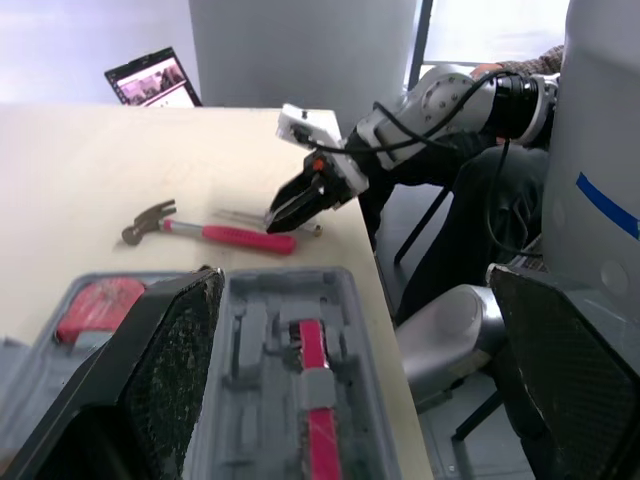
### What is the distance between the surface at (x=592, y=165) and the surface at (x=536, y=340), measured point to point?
0.201 m.

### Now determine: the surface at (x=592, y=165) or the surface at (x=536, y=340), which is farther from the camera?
The surface at (x=592, y=165).

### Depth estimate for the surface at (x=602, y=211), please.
0.226 m.

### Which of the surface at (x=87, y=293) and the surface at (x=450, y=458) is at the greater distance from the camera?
The surface at (x=450, y=458).

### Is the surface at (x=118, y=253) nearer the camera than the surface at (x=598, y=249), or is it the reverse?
The surface at (x=598, y=249).

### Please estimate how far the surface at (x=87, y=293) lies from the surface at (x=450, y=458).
0.878 m.

